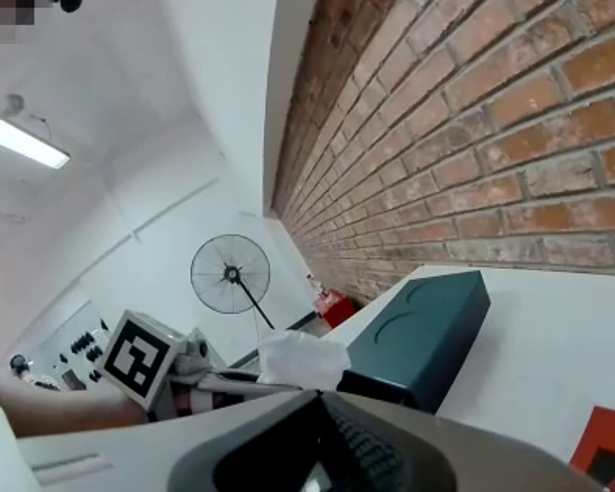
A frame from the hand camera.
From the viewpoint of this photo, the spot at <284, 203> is 205.8 cm away.
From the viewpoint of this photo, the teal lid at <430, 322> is 28.6 cm away.
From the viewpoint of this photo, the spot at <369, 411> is 7.8 cm away.
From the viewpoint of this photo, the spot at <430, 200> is 51.7 cm away.
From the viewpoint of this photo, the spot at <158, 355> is 16.4 cm away.
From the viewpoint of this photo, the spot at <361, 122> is 59.7 cm away.
